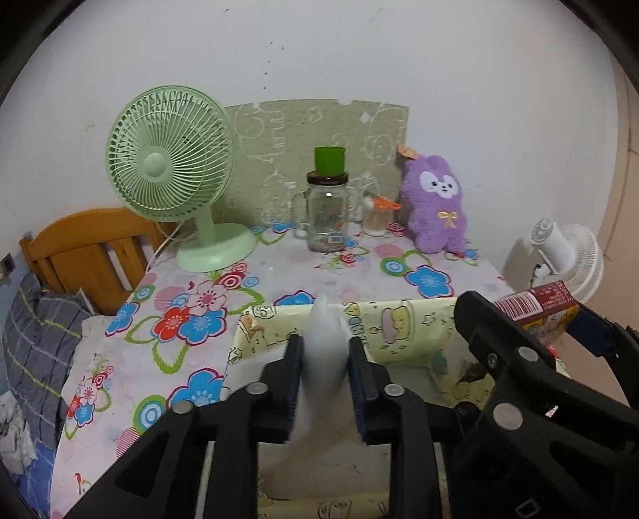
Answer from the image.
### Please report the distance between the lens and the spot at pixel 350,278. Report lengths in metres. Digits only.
0.390

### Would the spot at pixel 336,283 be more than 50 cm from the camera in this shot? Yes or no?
No.

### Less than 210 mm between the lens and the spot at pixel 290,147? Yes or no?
No.

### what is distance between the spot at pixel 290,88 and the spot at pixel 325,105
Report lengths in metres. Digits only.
0.081

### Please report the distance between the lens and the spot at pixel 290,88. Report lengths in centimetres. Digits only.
38.3

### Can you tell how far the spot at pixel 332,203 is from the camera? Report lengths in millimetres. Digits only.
403

